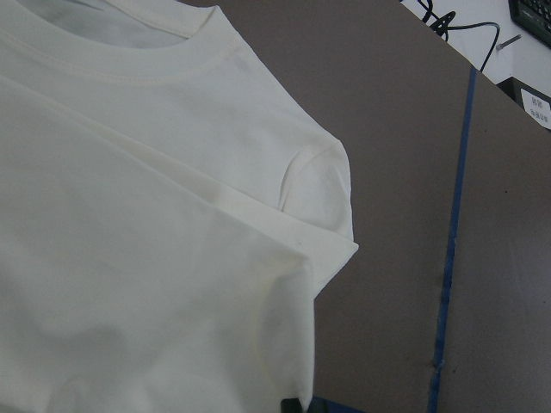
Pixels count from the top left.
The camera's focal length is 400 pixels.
Can you tell me which is farther away, the spot at (42,107) or the spot at (478,94)? Tell me briefly. The spot at (478,94) is more distant.
Can you tell me which is farther away, the spot at (496,169) or the spot at (108,226)? Tell me briefly. The spot at (496,169) is more distant.
Can you tell me which is farther away, the spot at (436,101) or the spot at (233,92)? Tell me briefly. The spot at (436,101) is more distant.
Can you measure the spot at (108,226) to the spot at (245,164) in cm? Tell me briefly. Around 10.0cm.
Please report the distance between the lens and the spot at (245,164). In cm, please. Tell me briefly. Somewhere near 28.0cm.
What distance separates the spot at (436,101) from the spot at (496,169) in cm? Tell me briefly. My estimate is 10.6cm.
Length of the straight line joining the spot at (233,92) and the spot at (478,94) in cm? Tell me briefly. Around 31.8cm, point to point.
